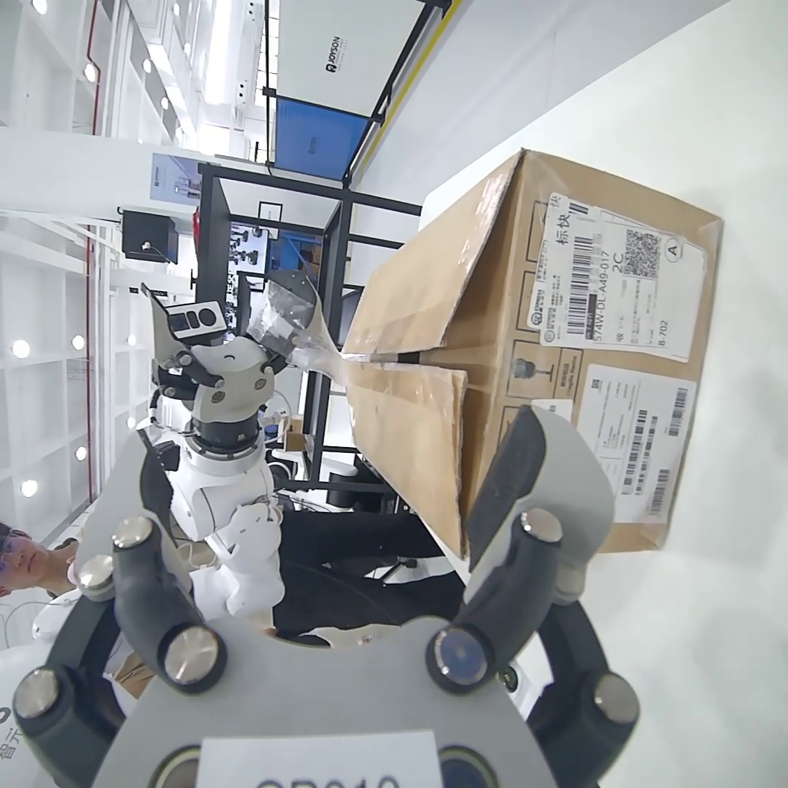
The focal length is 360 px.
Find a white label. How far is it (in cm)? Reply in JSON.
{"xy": [633, 417], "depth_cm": 22.9}
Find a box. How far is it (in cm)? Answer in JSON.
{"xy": [564, 286], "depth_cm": 20.7}
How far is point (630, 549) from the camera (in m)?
0.24
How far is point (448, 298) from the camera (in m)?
0.23
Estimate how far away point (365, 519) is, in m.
1.14
